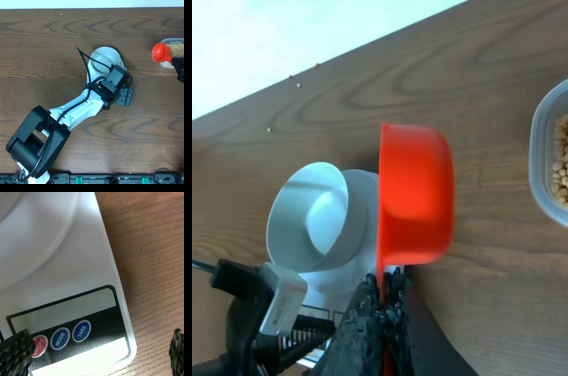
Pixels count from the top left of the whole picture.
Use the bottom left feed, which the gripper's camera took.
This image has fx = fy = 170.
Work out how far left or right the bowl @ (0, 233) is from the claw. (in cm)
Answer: About 4.9 cm to the left.
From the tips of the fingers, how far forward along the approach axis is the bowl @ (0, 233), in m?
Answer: Estimated 0.012 m.
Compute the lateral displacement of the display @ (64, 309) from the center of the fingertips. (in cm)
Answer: It's 2.4 cm to the left.
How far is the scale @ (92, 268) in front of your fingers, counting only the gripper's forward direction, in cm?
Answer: About 2.9 cm.
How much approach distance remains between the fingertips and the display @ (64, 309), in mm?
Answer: That'd be 15 mm.
